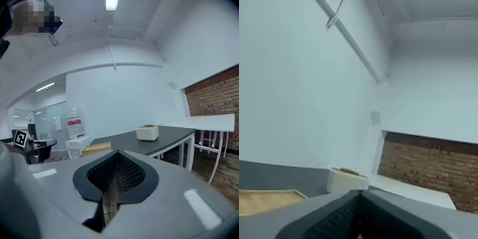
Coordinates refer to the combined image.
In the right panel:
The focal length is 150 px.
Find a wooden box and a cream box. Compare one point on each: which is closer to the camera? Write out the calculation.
Wooden box: pixel (258, 203), depth ~ 25.8 cm
Cream box: pixel (347, 179), depth ~ 67.4 cm
Depths: 25.8 < 67.4
Closer to the camera: wooden box
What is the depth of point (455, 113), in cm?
162.7
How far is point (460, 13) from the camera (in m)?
1.530
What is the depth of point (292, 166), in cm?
101.7
